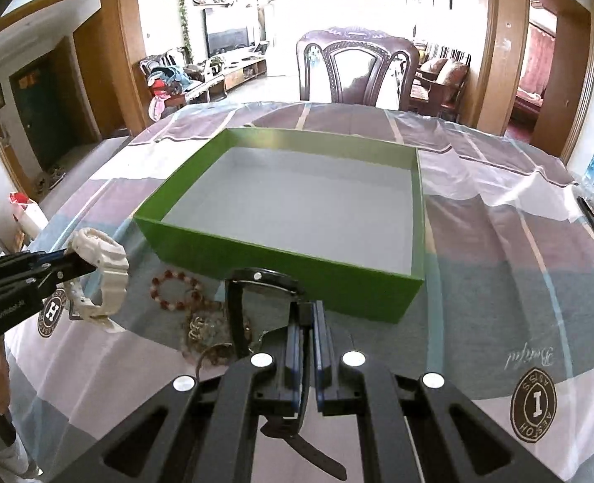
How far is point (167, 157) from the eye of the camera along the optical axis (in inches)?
18.45

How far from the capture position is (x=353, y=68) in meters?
0.763

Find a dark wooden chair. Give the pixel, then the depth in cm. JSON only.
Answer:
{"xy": [353, 69], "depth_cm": 76.6}

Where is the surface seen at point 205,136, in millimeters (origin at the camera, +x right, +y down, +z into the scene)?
(-207, -237, 520)

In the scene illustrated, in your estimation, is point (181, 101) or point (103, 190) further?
point (181, 101)

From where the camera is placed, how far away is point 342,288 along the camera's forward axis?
0.642 feet

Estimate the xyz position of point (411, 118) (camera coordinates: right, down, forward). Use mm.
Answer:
(278, -304, 539)

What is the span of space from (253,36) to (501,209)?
556.0cm

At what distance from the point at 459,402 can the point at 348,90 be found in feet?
3.266

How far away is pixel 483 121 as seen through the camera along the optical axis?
149.9 centimetres

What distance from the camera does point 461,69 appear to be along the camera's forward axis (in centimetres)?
158.6

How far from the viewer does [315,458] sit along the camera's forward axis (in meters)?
0.135

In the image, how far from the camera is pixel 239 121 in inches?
21.95

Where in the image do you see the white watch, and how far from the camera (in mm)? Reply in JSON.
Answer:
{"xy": [103, 265], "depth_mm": 133}

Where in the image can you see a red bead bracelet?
(173, 290)

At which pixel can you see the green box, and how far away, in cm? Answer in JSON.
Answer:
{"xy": [269, 261], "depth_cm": 19.9}

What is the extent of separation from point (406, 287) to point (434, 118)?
0.563m

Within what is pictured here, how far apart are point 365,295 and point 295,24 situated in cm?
572.4

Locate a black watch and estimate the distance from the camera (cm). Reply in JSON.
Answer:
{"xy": [236, 306], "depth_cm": 12.2}

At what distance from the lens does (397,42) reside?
64.7cm

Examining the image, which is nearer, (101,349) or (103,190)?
(101,349)

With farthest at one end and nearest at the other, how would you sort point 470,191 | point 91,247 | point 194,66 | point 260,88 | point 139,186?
point 260,88
point 194,66
point 139,186
point 470,191
point 91,247
